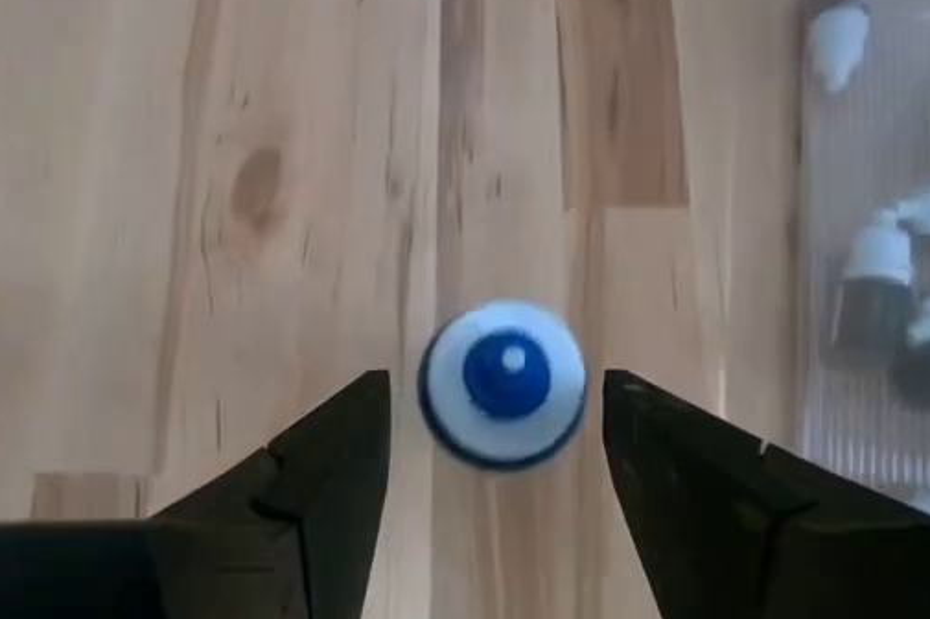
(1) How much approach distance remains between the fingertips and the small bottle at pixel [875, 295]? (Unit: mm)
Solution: around 72 millimeters
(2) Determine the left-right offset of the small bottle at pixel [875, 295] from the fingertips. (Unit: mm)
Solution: right 120 millimeters
